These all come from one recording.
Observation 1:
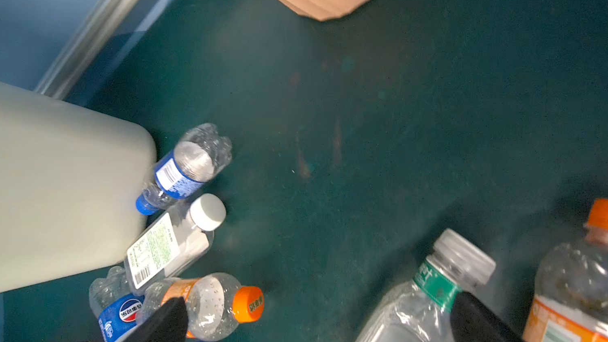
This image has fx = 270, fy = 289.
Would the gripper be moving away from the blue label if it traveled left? no
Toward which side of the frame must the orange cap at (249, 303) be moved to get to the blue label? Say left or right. left
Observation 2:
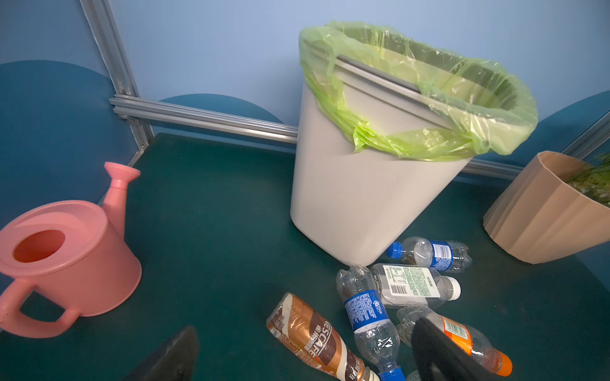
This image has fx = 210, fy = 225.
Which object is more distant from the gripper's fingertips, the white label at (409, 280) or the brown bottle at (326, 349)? white label
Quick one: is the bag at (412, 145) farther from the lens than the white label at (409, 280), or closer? closer
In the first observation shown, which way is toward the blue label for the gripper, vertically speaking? down
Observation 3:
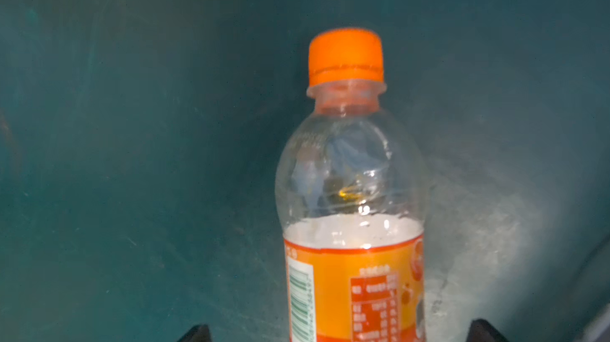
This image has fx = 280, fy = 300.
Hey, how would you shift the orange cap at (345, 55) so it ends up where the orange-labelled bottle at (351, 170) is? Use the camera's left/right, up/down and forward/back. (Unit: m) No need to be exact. 0.00 to the right, 0.04 down, 0.00 back
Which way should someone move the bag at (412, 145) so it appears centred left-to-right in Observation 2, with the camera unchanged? left
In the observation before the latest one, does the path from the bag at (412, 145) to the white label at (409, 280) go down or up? down
